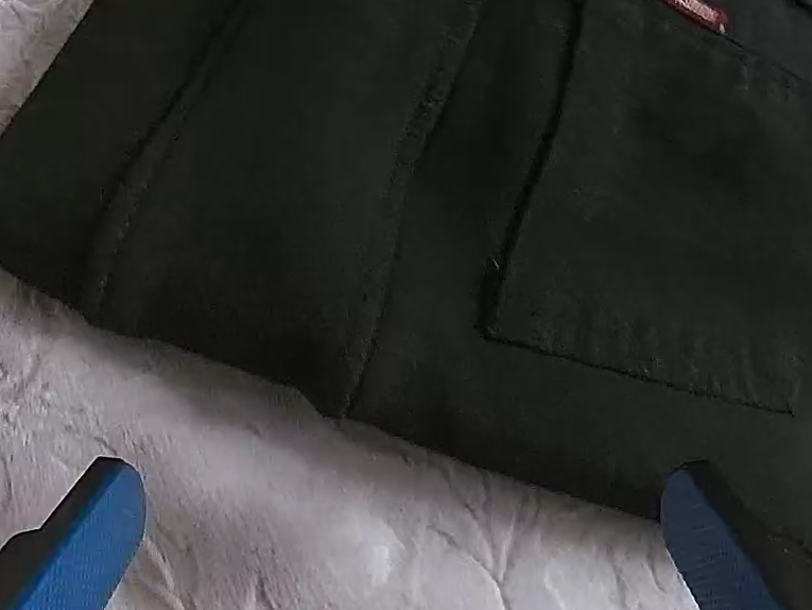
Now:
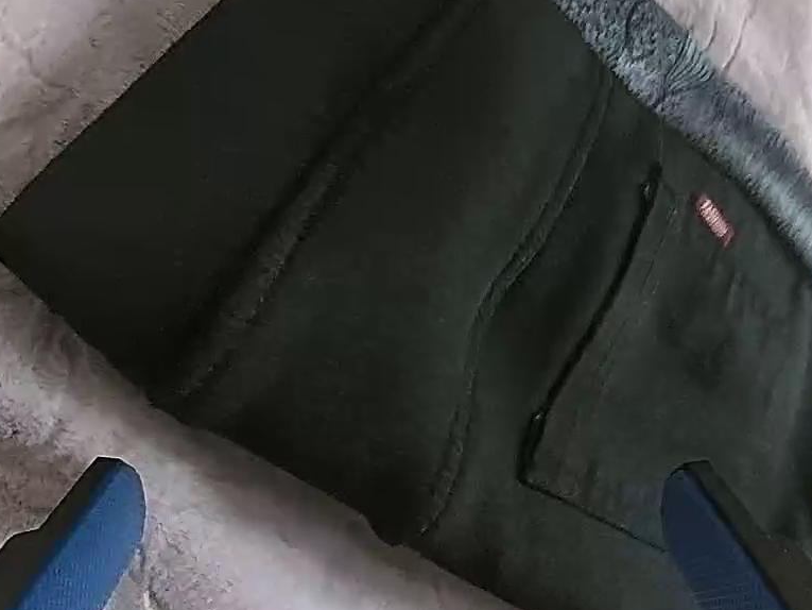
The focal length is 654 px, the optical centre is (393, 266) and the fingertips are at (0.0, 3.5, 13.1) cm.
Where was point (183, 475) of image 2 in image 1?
[147, 385]
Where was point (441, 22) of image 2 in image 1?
out of view
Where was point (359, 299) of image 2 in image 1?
[236, 188]
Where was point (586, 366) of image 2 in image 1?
[547, 196]
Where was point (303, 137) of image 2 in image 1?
[172, 65]
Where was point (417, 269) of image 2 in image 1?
[293, 144]
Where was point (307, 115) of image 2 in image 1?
[171, 48]
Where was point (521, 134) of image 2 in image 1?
out of view
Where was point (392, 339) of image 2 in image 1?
[276, 217]
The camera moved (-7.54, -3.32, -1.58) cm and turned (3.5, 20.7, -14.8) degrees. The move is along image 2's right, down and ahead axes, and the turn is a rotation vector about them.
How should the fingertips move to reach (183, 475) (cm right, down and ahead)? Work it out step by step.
Same point in image 1: (147, 385)
Lens distortion: large, but it has little effect on this depth
With the camera's turn undone = (147, 385) rotated by (-3.5, -20.7, 14.8) degrees = (-223, 342)
Disparity in x = -223 - 183 = -406 px
Pixels from centre = -223 - 393 = -616 px
Depth = (focal length * move right - pixels from centre * move ahead) / disparity = (654 * (-7.54) - (-616) * (-1.58)) / (-406) = (-4931.16 - 973.28) / (-406) = -5904.44 / (-406) = 14.5 cm
Right of the camera: about -5.0 cm
Down from the camera: about 5.0 cm
Offset = (right, down, depth) - fingertips = (-5.0, 5.0, 14.5) - (0.0, 3.5, 13.1) = (-5.0, 1.5, 1.4) cm
Between the fingers? no
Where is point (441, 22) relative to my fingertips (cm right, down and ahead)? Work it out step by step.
Same point in image 1: out of view, so can't triangulate
Depth: about 17.2 cm
Right of the camera: about 1.3 cm
Down from the camera: about -6.8 cm
Offset = (right, down, depth) - fingertips = (1.3, -6.8, 17.2) - (0.0, 3.5, 13.1) = (1.3, -10.3, 4.1) cm
Between the fingers? no
